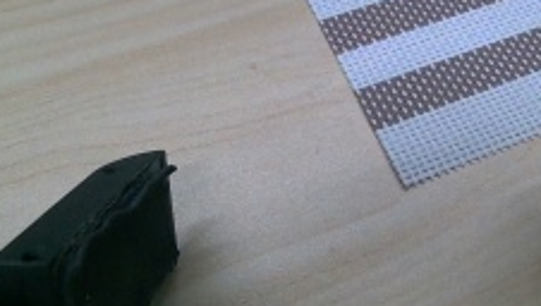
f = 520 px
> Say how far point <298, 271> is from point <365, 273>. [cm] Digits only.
1.3
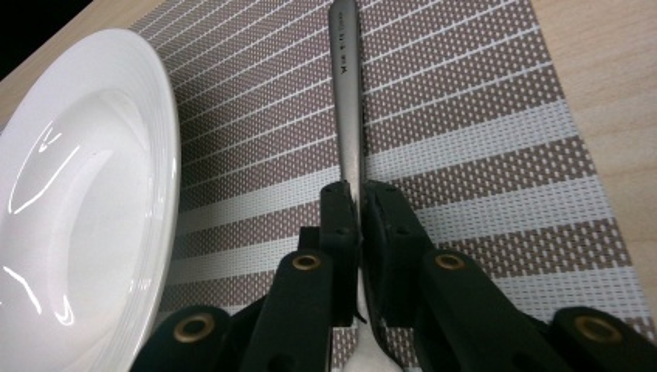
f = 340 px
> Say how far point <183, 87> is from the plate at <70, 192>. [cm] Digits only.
10.4
